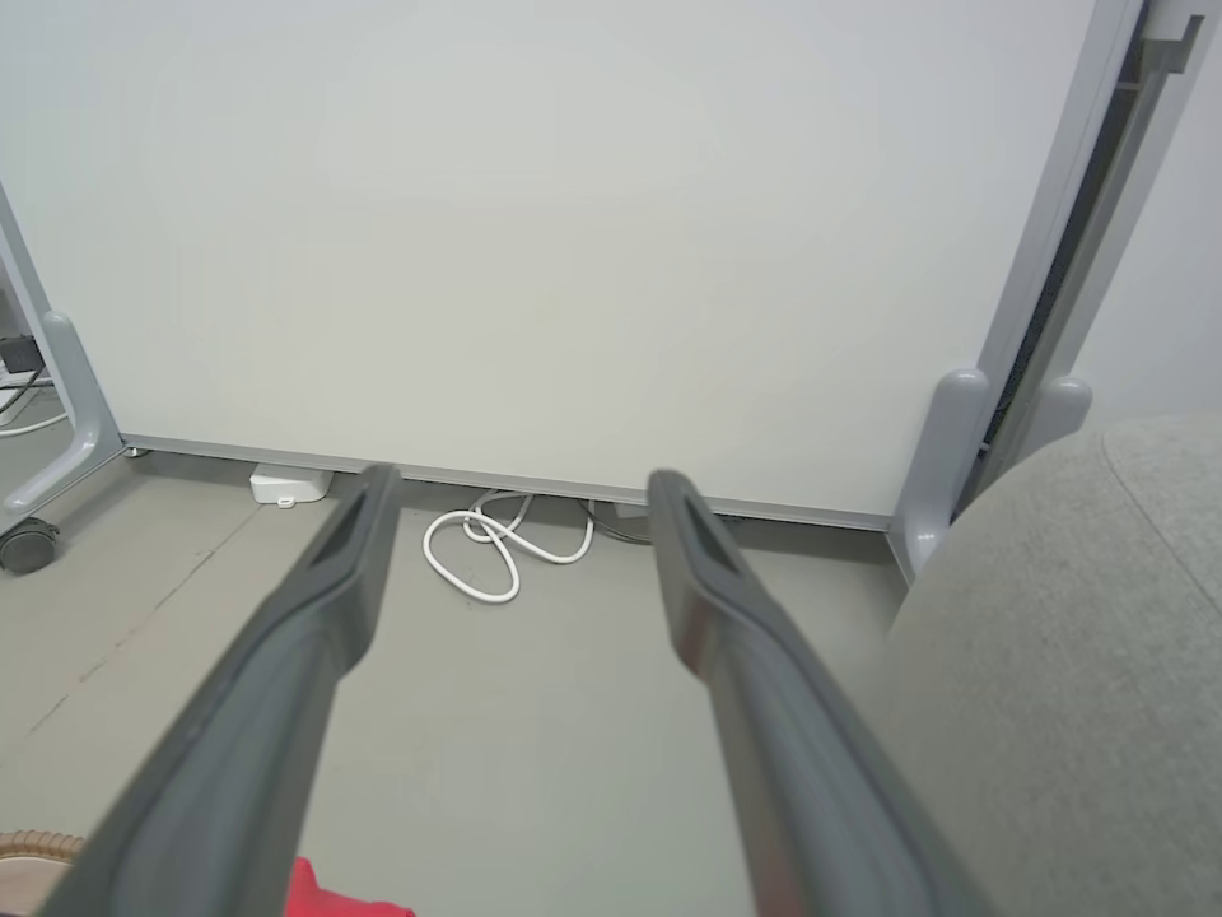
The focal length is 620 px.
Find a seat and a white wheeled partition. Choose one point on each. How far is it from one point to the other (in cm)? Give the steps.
Seat: pixel (1120, 637), depth ≈ 19.7 cm
White wheeled partition: pixel (509, 229), depth ≈ 54.3 cm
Offset across the image ≈ 33.4 cm
Depth offset = 54.3 - 19.7 = 34.6 cm
Distance = √(offset across the image² + depth offset²) = √(33.4² + 34.6²) = 48.1 cm
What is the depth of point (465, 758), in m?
0.505
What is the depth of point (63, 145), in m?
0.598
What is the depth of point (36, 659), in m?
0.596
